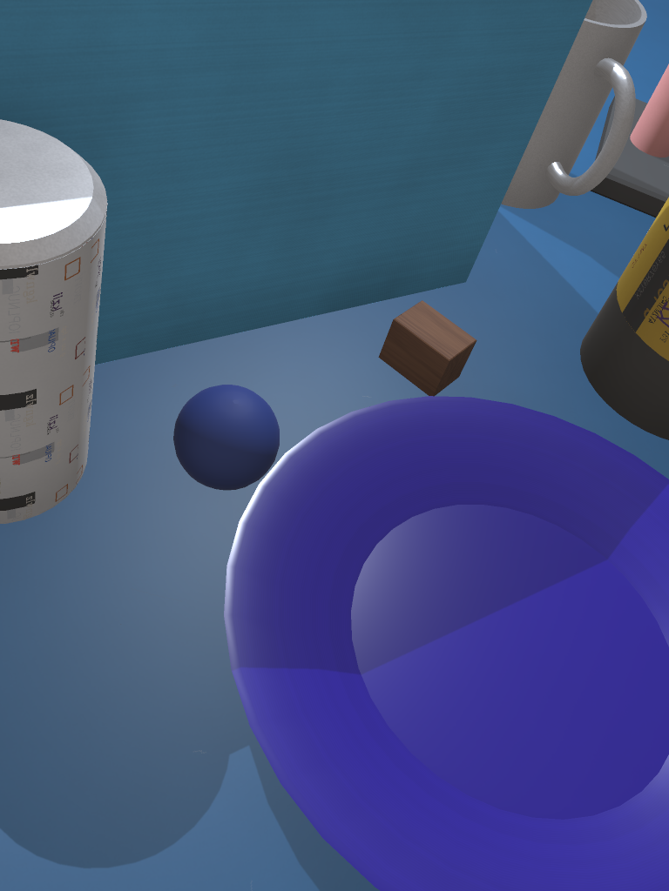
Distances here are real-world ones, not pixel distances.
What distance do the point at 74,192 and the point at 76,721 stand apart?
159 millimetres

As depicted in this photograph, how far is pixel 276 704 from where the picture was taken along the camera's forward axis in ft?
0.953

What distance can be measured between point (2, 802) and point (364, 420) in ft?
0.628

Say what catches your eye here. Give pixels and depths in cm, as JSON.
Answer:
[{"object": "plate", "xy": [462, 646], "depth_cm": 33.5}, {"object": "ball", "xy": [226, 437], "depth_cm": 33.1}]

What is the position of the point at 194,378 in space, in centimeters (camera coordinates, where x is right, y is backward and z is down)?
(-5.9, -39.4, -2.8)

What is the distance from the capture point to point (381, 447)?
376 mm

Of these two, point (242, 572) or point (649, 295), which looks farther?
point (649, 295)

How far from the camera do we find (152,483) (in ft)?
1.160

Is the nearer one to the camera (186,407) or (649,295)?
(186,407)

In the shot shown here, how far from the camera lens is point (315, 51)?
0.325 m

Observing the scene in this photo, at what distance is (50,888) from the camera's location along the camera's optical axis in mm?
256

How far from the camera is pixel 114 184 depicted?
0.322 metres

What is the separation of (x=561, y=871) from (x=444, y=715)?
0.059m

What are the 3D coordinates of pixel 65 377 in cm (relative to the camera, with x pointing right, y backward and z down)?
(-8.2, -28.6, -2.1)

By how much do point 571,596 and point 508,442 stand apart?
0.071m

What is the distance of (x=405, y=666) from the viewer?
0.324m

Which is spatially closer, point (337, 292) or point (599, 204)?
point (337, 292)

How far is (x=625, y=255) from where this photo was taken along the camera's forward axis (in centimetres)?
54.3
